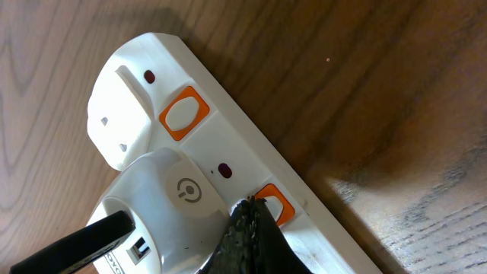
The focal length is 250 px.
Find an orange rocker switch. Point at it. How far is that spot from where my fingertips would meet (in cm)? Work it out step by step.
Where the fingertips would meet: at (240, 226), depth ~ 9.5 cm
Orange rocker switch: at (186, 110), depth ~ 10.8 cm
Ahead = object depth - fingertip depth = 10.8 - 9.5 = 1.3 cm
Right of the fingertips ~ -2.3 cm
Down from the fingertips ~ -4.6 cm
Total distance = sqrt(ahead**2 + right**2 + down**2) = sqrt(1.3**2 + (-2.3)**2 + (-4.6)**2) = 5.3 cm
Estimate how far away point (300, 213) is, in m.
0.10
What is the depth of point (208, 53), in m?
0.12
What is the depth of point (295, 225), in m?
0.10
